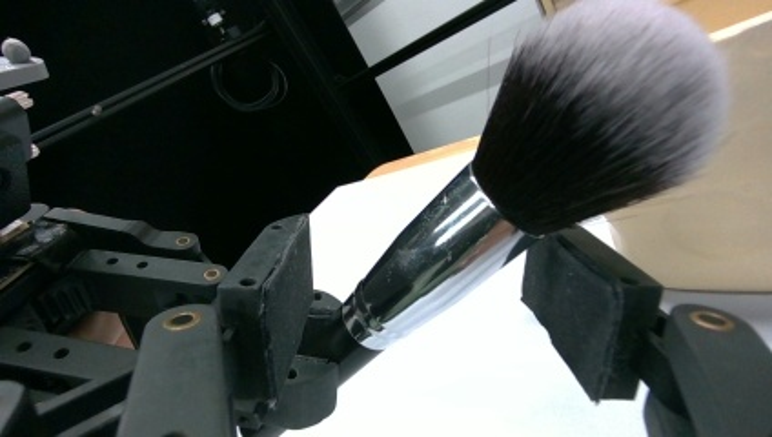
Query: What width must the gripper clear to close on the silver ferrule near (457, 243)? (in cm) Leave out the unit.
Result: 2.0
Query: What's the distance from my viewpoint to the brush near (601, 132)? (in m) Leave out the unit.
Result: 0.058
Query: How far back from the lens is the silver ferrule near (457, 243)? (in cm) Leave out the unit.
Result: 8.3
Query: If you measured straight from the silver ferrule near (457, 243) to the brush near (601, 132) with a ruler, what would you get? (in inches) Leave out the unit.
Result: 1.4
